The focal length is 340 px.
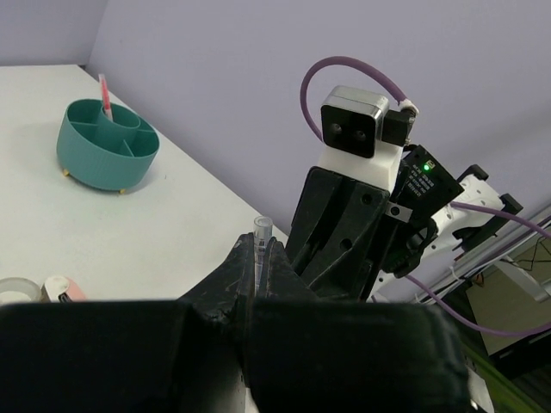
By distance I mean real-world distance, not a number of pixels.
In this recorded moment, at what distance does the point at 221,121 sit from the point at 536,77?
0.616 meters

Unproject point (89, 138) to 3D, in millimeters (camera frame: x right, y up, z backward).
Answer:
(-297, 114, -535)

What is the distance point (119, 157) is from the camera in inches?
20.28

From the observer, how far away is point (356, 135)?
23.3 cm

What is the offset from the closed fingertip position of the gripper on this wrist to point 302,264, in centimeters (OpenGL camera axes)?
(2.3, -1.8, -6.5)

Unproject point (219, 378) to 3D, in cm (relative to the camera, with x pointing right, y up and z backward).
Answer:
(-1.0, -3.1, -6.1)

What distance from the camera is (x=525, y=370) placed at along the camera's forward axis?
275.2cm

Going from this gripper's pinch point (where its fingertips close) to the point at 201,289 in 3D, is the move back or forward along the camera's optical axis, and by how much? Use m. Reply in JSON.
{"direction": "back", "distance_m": 0.061}

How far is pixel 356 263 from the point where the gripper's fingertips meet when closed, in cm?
10.2

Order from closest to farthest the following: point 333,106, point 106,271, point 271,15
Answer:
point 333,106, point 106,271, point 271,15

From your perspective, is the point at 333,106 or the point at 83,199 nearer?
the point at 333,106

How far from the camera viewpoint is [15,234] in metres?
0.432

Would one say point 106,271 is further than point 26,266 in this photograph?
Yes

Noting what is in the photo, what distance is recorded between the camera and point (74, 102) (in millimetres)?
533

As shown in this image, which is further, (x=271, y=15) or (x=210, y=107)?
(x=210, y=107)

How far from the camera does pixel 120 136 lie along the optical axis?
0.536 metres

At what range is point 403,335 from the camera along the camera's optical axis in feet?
0.105

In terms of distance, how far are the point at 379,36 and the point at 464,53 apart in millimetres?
154

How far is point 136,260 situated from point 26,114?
34.5 cm

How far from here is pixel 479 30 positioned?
1.896ft

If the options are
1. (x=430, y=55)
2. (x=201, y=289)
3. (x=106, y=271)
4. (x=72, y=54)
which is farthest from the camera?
(x=72, y=54)

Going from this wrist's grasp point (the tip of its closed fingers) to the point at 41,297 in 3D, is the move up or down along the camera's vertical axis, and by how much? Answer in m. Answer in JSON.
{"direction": "down", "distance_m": 0.085}

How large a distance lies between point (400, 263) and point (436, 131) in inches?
16.73

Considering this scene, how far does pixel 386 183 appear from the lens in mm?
240

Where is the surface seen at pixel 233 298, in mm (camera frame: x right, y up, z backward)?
(-10, -22, -82)

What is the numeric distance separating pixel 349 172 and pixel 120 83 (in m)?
0.780

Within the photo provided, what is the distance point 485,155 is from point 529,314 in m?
2.974
